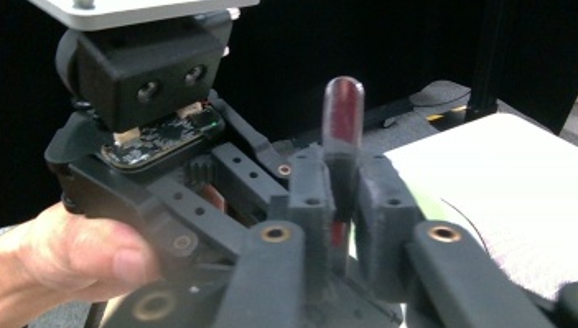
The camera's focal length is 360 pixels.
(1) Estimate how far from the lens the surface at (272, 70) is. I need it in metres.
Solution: 1.318 m
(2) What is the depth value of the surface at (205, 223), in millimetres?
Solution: 122 mm
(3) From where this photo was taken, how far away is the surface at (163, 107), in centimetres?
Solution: 14.2 cm
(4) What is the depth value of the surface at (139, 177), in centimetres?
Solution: 13.0 cm
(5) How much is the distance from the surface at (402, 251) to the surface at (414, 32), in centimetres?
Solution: 159.5 cm
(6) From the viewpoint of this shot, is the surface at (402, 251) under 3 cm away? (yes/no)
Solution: no
